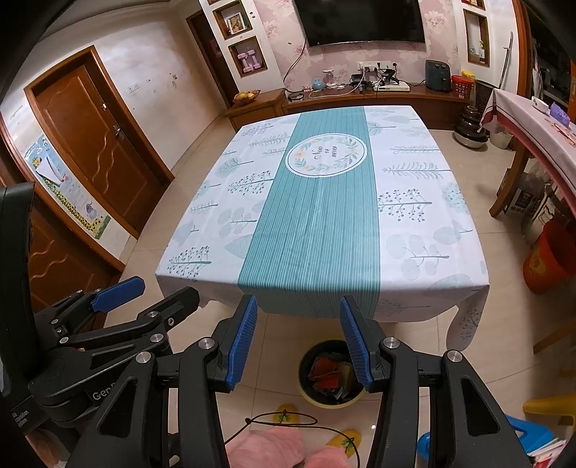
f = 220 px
How far does the point at (x=319, y=140) lie from the point of view of this shot? (in mm)

572 mm

Order the point at (x=418, y=124) and the point at (x=335, y=328) by distance to the camera: which is closest?

The point at (x=418, y=124)

How far away from the viewer does the point at (x=331, y=179) sit? (in mm)

464 mm

